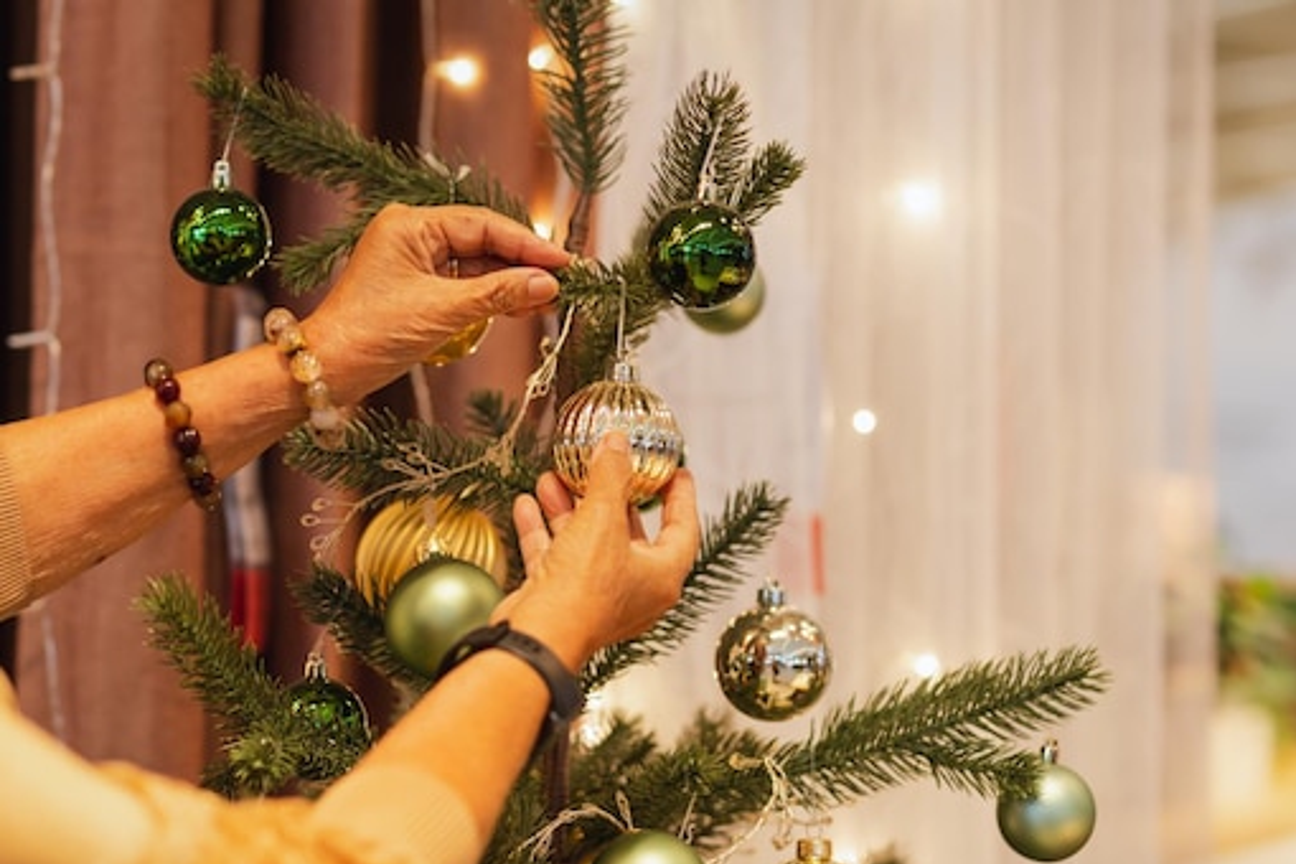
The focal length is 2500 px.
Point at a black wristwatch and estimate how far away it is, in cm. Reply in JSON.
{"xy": [527, 656], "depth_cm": 101.1}
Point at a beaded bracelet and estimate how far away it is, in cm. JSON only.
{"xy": [184, 435], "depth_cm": 123.0}
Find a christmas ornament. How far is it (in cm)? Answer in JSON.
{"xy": [423, 542], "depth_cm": 124.7}
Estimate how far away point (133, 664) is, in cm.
164.0
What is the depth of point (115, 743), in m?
1.630
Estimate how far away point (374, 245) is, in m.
1.199
